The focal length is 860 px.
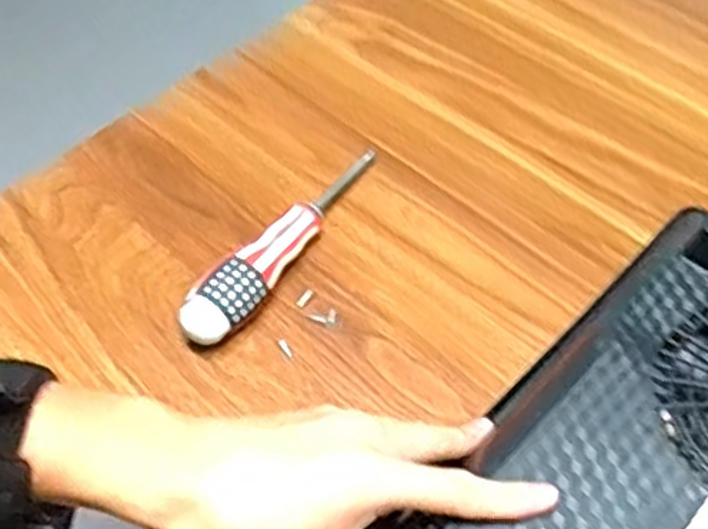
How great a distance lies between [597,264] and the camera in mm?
534

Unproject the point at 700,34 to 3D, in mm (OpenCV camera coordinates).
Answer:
(269, -179, 674)

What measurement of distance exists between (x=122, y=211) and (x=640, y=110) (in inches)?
14.93

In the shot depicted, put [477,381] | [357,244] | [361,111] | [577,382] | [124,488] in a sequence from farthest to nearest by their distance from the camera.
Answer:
[361,111], [357,244], [477,381], [577,382], [124,488]

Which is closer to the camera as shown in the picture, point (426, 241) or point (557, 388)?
point (557, 388)

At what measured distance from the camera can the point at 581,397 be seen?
42.3cm

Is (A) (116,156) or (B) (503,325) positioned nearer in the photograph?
(B) (503,325)

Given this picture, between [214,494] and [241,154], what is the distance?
302mm

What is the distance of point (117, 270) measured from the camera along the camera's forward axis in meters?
0.547

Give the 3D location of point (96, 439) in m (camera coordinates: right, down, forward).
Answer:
(-0.103, 0.070, 0.340)

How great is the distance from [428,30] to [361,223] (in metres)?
0.206

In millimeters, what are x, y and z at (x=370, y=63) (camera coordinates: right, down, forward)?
(13, -155, 666)

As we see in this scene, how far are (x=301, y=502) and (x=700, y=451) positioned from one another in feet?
0.634

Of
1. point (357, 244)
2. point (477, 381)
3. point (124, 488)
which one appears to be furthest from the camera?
point (357, 244)

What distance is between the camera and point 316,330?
512mm

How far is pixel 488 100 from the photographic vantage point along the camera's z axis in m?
0.641

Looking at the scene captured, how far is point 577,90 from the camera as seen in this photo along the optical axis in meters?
0.647

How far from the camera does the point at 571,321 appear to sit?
0.509m

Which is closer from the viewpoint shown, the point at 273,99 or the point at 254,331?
the point at 254,331

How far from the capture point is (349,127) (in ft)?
2.019

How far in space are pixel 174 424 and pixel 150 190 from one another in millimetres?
256

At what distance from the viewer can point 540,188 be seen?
0.579 m

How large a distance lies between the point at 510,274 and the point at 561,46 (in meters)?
0.229
